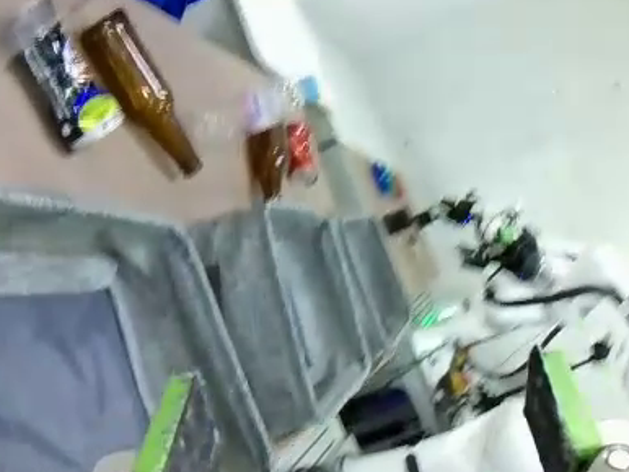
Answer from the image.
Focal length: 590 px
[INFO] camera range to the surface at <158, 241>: 0.5 meters
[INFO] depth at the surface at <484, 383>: 2.6 meters
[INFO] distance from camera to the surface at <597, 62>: 3.1 meters
